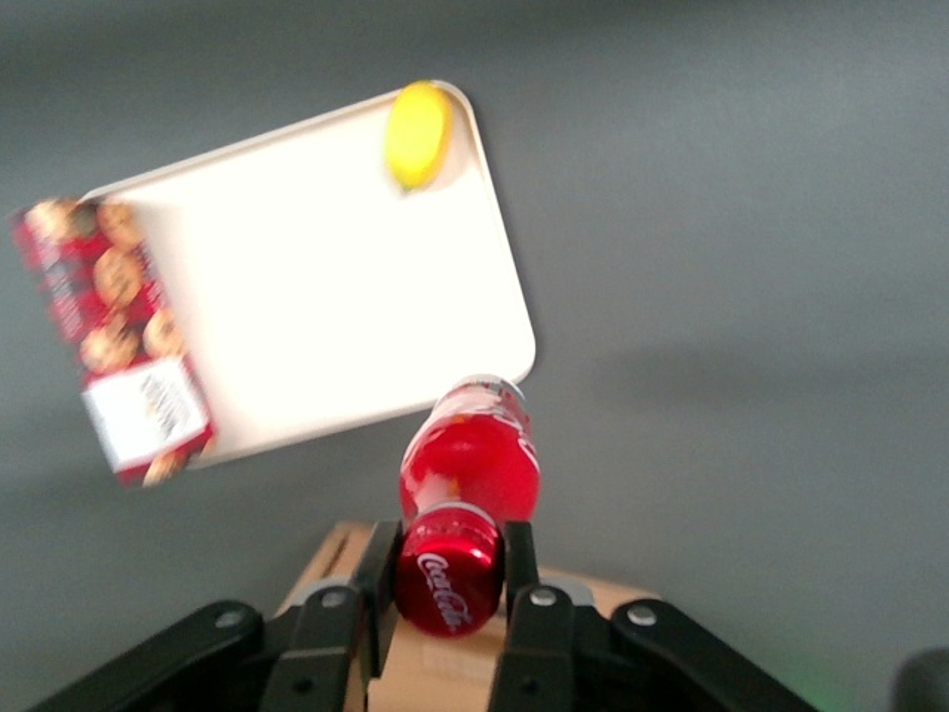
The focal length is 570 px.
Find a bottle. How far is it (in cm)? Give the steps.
Position in the image: (469, 478)
Edges: (402, 503), (532, 509)
Apparent size = sqrt((532 - 402)^2 + (509 - 503)^2) = 130 px
Actual size ≈ 4.0 cm
Distance from the camera = focal length * actual size / apparent size = 570 * 4.0 / 130 = 17.5 cm
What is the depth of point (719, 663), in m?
0.088
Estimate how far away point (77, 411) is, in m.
0.537
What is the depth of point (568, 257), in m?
0.485
